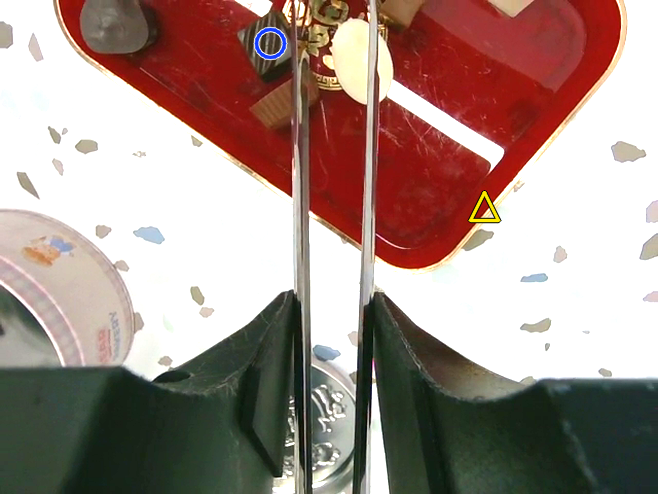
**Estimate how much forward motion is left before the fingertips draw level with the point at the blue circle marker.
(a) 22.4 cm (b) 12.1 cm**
(b)

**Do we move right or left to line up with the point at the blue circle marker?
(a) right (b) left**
(b)

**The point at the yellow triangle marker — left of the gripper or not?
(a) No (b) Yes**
(a)

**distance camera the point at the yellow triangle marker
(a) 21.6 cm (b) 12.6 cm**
(a)

